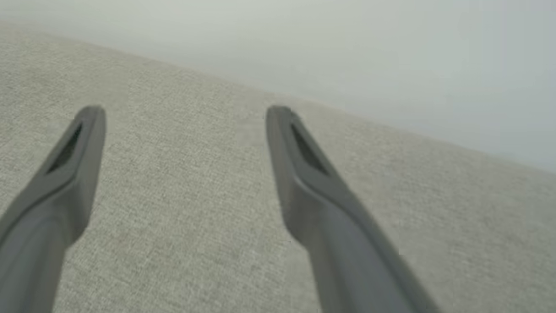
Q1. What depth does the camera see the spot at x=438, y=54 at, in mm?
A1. 505 millimeters from the camera.

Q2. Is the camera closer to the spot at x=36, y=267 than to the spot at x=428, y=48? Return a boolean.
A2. true

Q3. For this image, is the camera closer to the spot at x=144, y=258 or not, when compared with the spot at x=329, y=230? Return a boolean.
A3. false

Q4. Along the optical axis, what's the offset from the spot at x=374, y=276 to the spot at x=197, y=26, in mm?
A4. Around 469 millimeters, I think.

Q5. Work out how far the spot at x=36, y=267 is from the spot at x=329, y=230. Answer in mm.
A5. 51 millimeters

